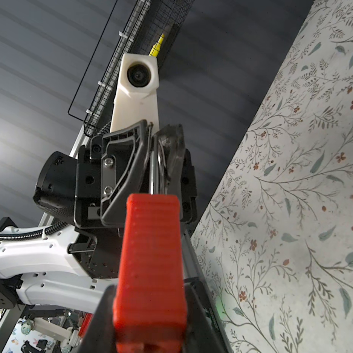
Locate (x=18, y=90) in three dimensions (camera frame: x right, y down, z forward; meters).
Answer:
(-0.410, -0.209, 0.603)

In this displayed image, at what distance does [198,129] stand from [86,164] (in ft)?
1.729

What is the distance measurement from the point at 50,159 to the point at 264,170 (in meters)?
0.395

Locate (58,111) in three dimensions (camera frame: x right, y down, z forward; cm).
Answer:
(-31.4, -16.1, 62.9)

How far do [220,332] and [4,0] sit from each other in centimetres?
81.3

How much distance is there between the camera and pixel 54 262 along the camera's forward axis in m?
0.339

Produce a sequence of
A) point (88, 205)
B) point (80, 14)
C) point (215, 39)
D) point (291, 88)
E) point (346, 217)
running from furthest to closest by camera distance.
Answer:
1. point (215, 39)
2. point (80, 14)
3. point (291, 88)
4. point (346, 217)
5. point (88, 205)

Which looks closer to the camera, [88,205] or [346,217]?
[88,205]

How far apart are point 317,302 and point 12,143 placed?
2.328ft

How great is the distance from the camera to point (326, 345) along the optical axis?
11.22 inches

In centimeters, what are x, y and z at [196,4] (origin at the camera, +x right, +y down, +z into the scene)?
(4.7, -41.3, 62.6)

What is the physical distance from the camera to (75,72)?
61.2 centimetres

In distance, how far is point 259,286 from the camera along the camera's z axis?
40.2 cm

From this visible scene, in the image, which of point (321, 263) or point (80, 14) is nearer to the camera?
point (321, 263)

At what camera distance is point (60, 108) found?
2.060 feet

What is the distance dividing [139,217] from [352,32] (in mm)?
522

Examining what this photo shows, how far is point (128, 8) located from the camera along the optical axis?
23.40 inches

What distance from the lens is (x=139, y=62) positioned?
21.9 centimetres

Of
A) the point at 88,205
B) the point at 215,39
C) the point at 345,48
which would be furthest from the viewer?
the point at 215,39

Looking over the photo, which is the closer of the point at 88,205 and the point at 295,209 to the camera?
the point at 88,205

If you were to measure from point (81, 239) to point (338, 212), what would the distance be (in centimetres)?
31.4

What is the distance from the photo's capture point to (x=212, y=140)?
0.713m

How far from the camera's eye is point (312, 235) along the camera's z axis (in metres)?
0.353
